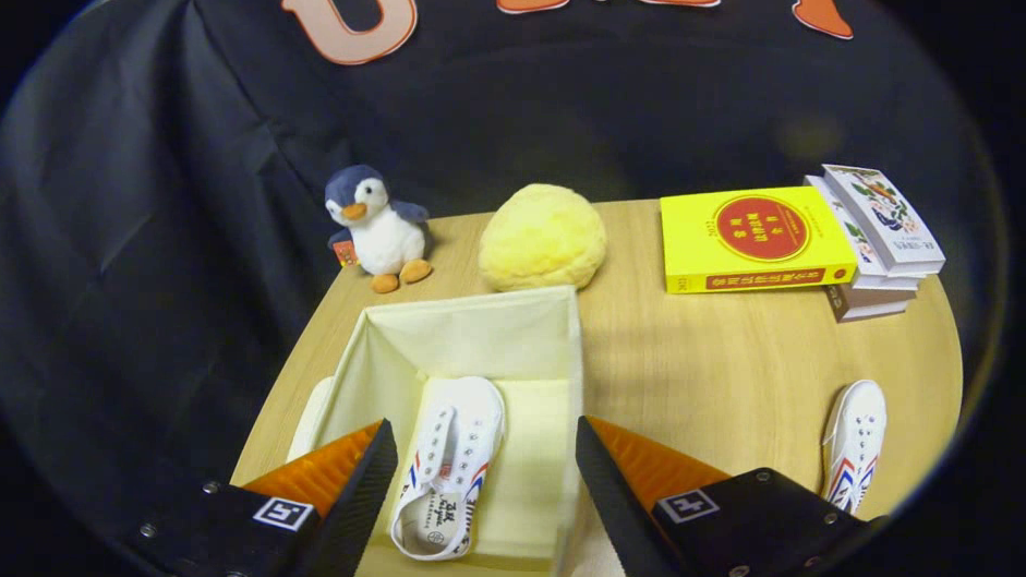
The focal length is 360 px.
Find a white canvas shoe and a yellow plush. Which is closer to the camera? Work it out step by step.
White canvas shoe: at (462, 417), depth ≈ 33.3 cm
Yellow plush: at (544, 231), depth ≈ 40.3 cm
Comparison: 33.3 < 40.3
Closer to the camera: white canvas shoe
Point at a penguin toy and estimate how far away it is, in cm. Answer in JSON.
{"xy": [379, 220], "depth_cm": 51.1}
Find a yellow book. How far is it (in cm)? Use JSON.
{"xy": [753, 240], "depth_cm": 35.8}
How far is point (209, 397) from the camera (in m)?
0.70
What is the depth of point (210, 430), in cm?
67.5
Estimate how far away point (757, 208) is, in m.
0.39
